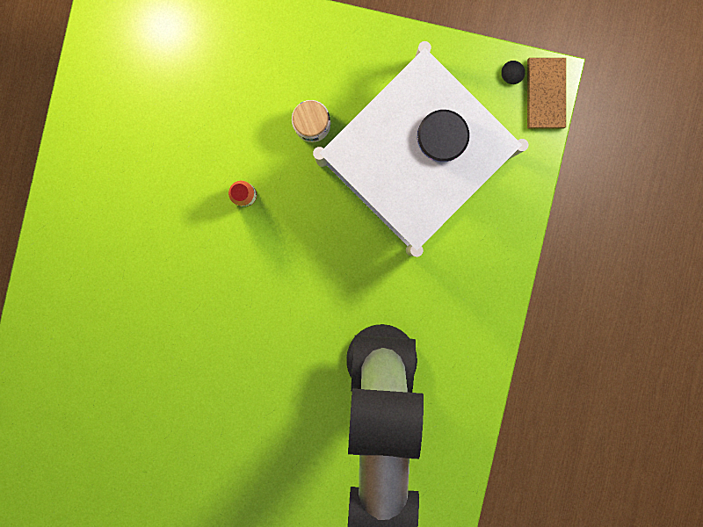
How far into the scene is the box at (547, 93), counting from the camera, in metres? 2.75 metres
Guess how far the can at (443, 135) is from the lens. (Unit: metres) 2.52 metres
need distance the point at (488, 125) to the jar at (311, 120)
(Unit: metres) 0.32 metres
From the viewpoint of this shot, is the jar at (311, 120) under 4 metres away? Yes
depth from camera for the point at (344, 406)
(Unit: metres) 2.79 metres
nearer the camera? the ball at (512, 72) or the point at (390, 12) The ball at (512, 72)
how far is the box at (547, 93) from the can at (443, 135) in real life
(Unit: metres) 0.32 metres
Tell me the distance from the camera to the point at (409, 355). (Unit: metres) 2.60 metres
